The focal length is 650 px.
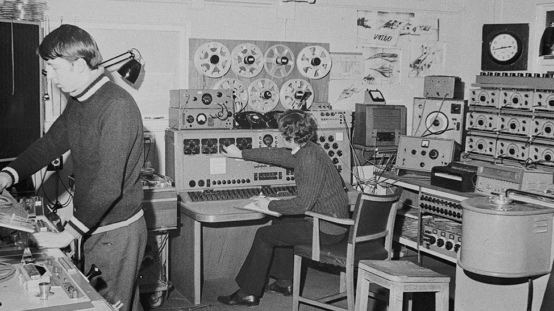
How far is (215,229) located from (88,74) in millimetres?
2668

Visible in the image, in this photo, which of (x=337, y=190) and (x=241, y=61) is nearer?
(x=337, y=190)

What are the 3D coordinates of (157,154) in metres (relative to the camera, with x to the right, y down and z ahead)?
(-0.94, 0.00, 5.10)

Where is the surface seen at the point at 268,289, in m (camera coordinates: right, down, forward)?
(-0.07, 1.03, 5.00)

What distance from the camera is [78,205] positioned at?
2.61m

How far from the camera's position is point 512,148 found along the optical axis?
5.23 metres

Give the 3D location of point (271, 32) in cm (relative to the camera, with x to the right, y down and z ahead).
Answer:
(-5, -103, 549)

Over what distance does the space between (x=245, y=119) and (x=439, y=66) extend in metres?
2.23

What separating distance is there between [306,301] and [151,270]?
1.23m

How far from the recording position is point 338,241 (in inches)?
177

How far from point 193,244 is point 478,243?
2.23 metres

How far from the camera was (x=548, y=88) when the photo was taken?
16.4 ft

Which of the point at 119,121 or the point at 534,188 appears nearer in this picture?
the point at 119,121

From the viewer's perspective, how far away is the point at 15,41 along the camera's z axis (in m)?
3.98

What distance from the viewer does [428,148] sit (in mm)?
5449

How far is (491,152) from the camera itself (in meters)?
5.40

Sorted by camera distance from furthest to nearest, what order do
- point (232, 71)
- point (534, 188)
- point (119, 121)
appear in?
point (232, 71)
point (534, 188)
point (119, 121)

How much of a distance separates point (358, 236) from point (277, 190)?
1.12 meters

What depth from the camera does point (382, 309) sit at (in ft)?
15.5

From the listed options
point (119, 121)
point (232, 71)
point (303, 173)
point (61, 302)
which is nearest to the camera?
point (61, 302)

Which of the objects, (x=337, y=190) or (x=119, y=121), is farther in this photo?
(x=337, y=190)

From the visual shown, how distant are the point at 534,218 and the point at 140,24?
3226mm

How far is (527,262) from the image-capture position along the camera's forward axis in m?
2.93
